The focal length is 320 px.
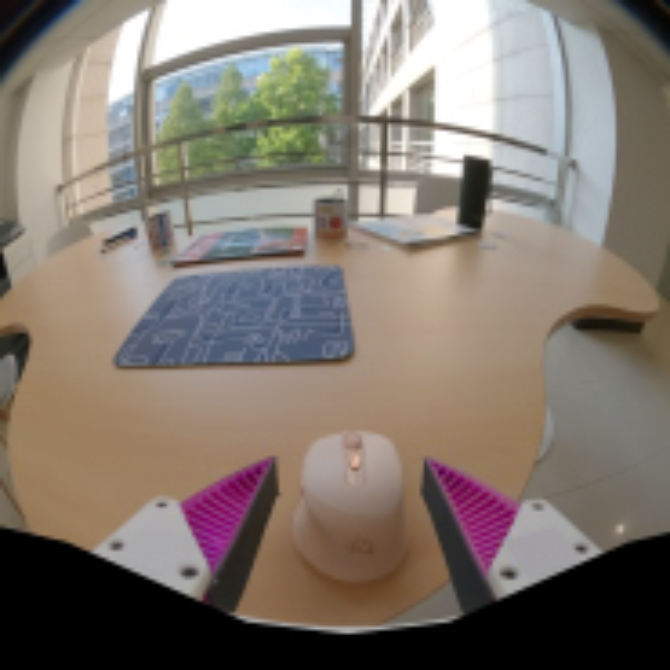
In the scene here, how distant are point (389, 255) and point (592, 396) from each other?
1.483m

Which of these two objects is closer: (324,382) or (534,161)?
(324,382)

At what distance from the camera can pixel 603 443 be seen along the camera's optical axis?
0.979m

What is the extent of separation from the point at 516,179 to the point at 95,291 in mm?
2437

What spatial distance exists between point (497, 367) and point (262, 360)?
0.842 feet

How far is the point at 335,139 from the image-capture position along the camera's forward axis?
5.729 feet

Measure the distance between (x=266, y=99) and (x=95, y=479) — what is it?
2171 mm

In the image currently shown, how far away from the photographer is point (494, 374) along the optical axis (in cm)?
30.6

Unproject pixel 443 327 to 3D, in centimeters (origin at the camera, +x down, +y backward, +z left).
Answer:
(-1.0, -38.1, -13.5)

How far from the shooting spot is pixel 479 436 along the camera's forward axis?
9.53 inches

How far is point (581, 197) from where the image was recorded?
1536 millimetres

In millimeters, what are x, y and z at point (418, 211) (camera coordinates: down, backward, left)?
(-623, -1474, -412)

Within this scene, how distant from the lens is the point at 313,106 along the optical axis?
1.622 m

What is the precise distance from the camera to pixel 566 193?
5.556ft

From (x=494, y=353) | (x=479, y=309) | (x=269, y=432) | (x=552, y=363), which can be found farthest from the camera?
(x=552, y=363)

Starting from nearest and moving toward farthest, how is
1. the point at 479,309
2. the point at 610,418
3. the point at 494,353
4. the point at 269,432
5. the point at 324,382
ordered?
the point at 269,432 → the point at 324,382 → the point at 494,353 → the point at 479,309 → the point at 610,418

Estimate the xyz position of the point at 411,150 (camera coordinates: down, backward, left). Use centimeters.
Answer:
(-118.6, -173.5, -47.0)

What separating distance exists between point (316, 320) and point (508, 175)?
7.186 ft

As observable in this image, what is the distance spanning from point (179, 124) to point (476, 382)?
2.406 meters

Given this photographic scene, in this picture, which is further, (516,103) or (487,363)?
(516,103)

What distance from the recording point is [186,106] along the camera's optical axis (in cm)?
157.2

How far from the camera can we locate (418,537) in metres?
0.174
